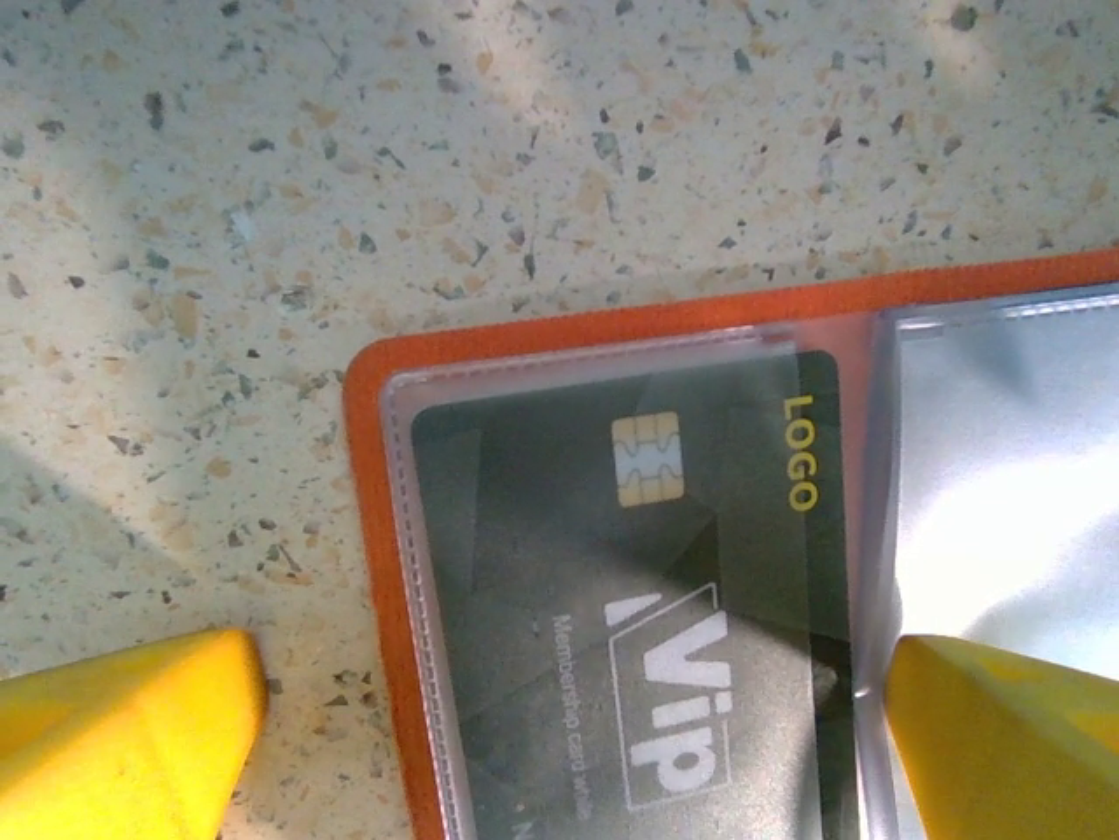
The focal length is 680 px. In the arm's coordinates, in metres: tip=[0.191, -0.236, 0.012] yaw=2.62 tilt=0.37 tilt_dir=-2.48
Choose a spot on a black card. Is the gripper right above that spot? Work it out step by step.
Black card: at (647, 560)
Spot straight below the gripper: (568, 667)
Offset right in the picture ≈ 0.010 m
Offset up in the picture ≈ 0.015 m
Picture right, in the arm's axes = (cos(yaw), sin(yaw)) = (cos(2.62), sin(2.62)) = (-0.867, 0.498)
Picture up, in the arm's axes = (-sin(yaw), cos(yaw)) = (-0.498, -0.867)
Move = offset right × picture right + offset up × picture up = 0.010 × (-0.867, 0.498) + 0.015 × (-0.498, -0.867) = (-0.016, -0.008) m
New position = tip + move = (0.191, -0.236) + (-0.016, -0.008) = (0.175, -0.244) m
Distance to move = √((-0.016)² + (-0.008)²) = 0.018 m
Lined up (within 0.02 m)? 0.018 < 0.02, so yes
